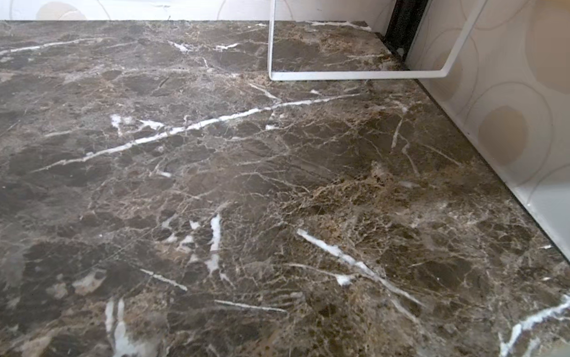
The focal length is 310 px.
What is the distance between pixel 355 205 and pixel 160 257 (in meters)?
0.133

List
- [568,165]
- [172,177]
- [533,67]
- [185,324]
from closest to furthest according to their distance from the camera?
[185,324], [172,177], [568,165], [533,67]

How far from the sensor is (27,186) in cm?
20.4

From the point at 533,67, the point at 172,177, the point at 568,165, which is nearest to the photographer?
the point at 172,177

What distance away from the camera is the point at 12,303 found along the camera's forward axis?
0.507ft

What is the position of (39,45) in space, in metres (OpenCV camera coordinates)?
(-0.242, -0.121, 0.316)

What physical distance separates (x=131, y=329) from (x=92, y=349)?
0.018 metres

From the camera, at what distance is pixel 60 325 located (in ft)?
0.492

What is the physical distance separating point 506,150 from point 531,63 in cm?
7.6

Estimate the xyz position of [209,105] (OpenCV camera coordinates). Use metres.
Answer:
(-0.067, -0.060, 0.280)

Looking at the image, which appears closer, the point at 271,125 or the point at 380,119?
the point at 271,125

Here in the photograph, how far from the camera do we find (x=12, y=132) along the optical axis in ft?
0.771

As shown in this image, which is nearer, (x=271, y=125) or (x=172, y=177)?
(x=172, y=177)

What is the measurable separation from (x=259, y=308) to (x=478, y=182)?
0.201 meters

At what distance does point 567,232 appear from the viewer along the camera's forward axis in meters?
0.258

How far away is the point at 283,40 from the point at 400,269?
11.34 inches

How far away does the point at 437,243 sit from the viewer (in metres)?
0.204

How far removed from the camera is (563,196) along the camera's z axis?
263 millimetres

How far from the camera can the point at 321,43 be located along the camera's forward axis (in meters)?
0.382

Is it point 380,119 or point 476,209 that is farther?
point 380,119

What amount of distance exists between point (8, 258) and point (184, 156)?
0.117 meters

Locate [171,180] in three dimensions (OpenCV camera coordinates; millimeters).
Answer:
(-80, 2, 219)

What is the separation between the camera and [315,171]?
0.239 m
